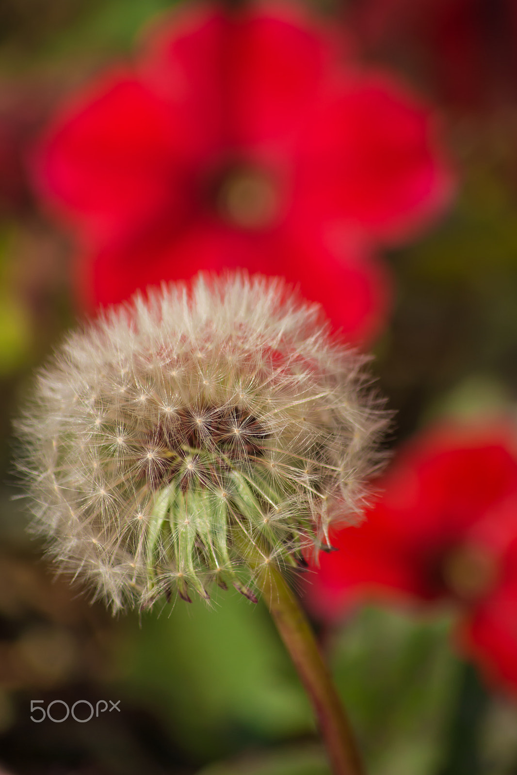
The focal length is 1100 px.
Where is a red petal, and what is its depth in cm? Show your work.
Pixel: (374, 160)
Opposite edges: (338, 91), (411, 234)
Size in pixels = √((411 - 338)² + (234 - 91)²) = 161 px
Real size ≈ 2.7 cm
Depth = focal length × real size / size in pixels = 1100 × 2.7 / 161 = 18.4 cm
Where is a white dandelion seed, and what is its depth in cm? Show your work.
Pixel: (197, 440)
Opposite edges: (33, 511), (365, 362)
Size in pixels = √((365 - 33)² + (511 - 362)²) = 364 px
Real size ≈ 4.0 cm
Depth = focal length × real size / size in pixels = 1100 × 4.0 / 364 = 12.1 cm
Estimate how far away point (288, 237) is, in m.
0.19
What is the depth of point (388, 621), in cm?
15.2
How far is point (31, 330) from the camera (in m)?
0.20
